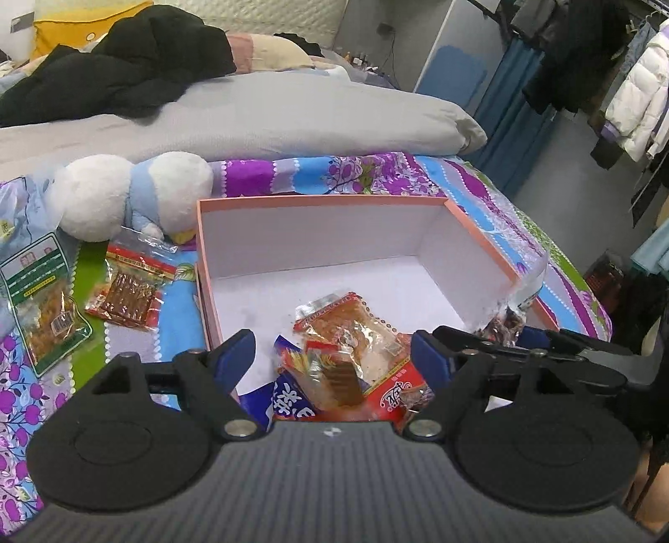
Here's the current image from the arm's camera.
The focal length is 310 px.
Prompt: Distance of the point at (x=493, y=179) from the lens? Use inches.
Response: 85.6 inches.

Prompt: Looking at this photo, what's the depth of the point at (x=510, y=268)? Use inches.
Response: 13.4 inches.

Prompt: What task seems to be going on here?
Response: Packaged snacks are being moved into or out of an open box on a bed.

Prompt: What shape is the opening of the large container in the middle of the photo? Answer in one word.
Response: Rectangular

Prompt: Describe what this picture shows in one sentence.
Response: A black gripper with blue-tipped fingers is in front of a white box with a pink rim holding packaged snacks, on a colourful patterned bed cover with a white plush toy and more packets beside it.

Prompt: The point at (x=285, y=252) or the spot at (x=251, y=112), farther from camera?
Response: The spot at (x=251, y=112).

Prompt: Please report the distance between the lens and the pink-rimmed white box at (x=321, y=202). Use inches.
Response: 13.2 inches.

